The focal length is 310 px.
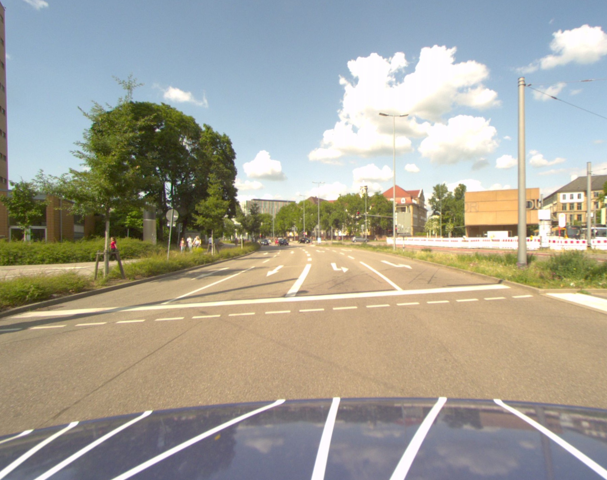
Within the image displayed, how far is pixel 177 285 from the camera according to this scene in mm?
12473

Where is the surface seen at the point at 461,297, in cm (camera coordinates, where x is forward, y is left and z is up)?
(771, -413, -148)

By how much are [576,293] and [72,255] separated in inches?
993

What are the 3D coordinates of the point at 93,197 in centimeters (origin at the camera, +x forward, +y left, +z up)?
(1146, 696, 143)

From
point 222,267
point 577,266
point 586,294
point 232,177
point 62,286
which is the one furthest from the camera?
point 232,177

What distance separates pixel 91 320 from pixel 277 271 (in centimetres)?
918

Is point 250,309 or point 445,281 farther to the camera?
point 445,281

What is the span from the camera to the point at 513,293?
767 cm

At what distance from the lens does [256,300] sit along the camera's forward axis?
862cm

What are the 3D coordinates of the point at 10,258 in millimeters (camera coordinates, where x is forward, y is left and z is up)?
(19763, 16363, -1044)

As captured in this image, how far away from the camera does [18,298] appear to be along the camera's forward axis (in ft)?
28.2

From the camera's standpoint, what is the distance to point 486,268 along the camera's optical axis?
36.9 ft

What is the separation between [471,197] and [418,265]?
3225 centimetres

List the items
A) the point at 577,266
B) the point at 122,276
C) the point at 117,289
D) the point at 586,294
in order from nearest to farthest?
1. the point at 586,294
2. the point at 577,266
3. the point at 117,289
4. the point at 122,276

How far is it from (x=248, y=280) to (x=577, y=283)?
11028 mm

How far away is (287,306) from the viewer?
25.3 ft

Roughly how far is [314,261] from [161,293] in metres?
11.6

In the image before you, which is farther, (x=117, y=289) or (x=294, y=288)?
(x=117, y=289)

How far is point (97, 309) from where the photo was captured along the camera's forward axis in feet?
28.5

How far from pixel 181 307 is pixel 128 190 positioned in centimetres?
654

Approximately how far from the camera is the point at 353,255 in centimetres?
2514

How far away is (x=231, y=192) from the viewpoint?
1773 inches

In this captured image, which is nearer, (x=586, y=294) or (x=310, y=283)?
(x=586, y=294)
